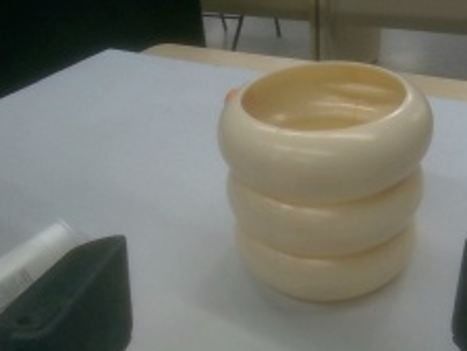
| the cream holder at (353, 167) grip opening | 9.4 centimetres |
